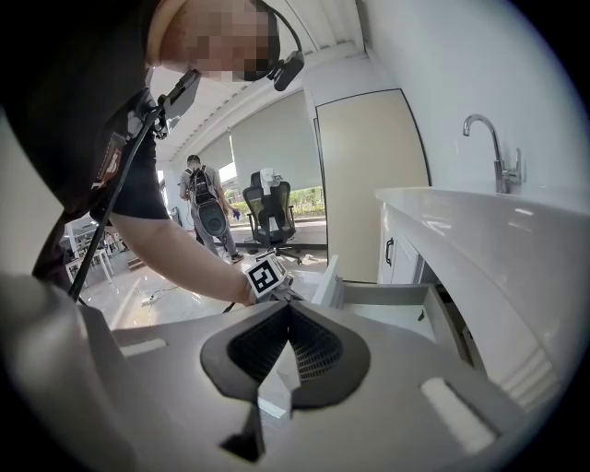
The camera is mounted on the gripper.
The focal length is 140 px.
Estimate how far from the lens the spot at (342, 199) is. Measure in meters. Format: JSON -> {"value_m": 1.19}
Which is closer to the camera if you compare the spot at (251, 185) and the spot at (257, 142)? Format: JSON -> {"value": "spot at (251, 185)"}
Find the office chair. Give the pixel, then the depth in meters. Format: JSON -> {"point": [272, 217], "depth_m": 1.58}
